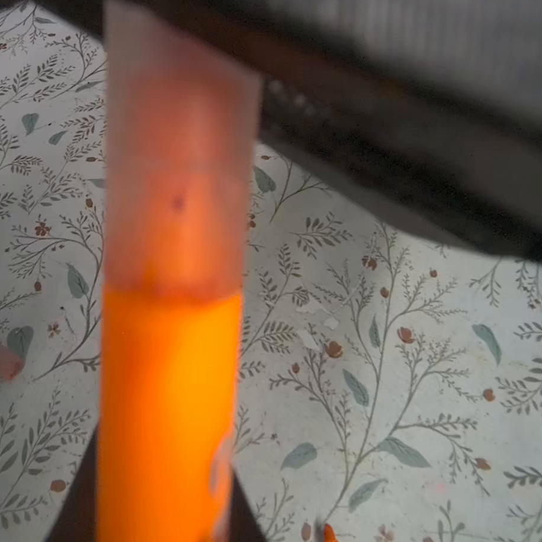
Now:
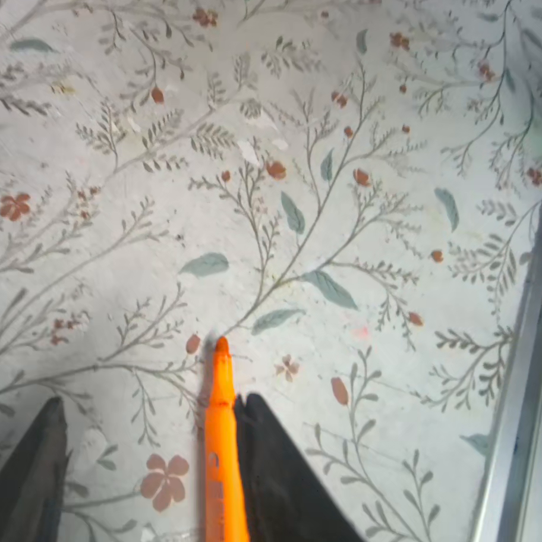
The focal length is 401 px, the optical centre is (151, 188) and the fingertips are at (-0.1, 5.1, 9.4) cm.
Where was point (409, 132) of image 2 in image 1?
[437, 275]
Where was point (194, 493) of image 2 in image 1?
out of view
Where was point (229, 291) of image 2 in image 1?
[322, 476]
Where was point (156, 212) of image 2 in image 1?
[251, 418]
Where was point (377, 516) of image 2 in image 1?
out of view
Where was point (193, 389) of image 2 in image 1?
out of view
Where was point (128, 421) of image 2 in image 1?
out of view
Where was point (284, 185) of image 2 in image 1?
[343, 362]
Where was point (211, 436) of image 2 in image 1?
out of view
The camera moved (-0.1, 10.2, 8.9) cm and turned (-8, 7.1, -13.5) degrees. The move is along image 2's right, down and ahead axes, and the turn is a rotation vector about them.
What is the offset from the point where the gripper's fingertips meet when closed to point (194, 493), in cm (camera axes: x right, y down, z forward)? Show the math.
Same point in image 1: out of view, so can't triangulate
Depth ≈ 15.2 cm
Right of the camera ≈ 1.6 cm
Down from the camera ≈ 10.8 cm
Offset = (right, down, depth) − fingertips = (1.6, 10.8, 15.2) − (-0.1, 5.1, 9.4) = (1.7, 5.7, 5.8) cm
Between the fingers? no
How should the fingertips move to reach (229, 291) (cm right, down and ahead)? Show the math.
Same point in image 1: (322, 476)
Lens distortion: small, but non-square pixels can throw off triangulation
Depth ≈ 19.2 cm
Right of the camera ≈ 3.7 cm
Down from the camera ≈ 4.6 cm
Offset = (right, down, depth) − fingertips = (3.7, 4.6, 19.2) − (-0.1, 5.1, 9.4) = (3.8, -0.5, 9.8) cm
Between the fingers? no
